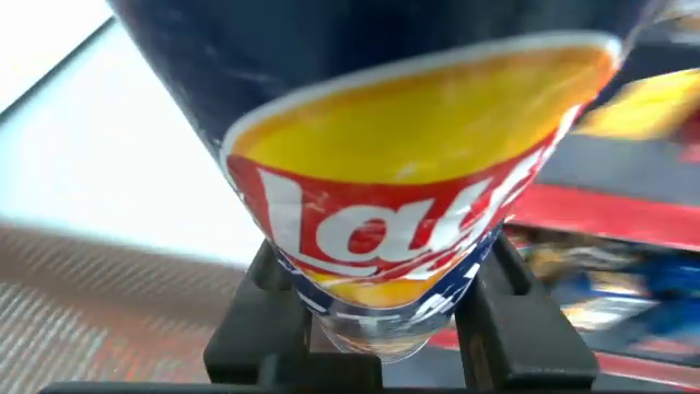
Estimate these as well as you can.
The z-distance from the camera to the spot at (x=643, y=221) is 330 millimeters.
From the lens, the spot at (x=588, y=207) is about 330 millimeters away.
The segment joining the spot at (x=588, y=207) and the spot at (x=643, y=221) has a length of 53 millimeters.
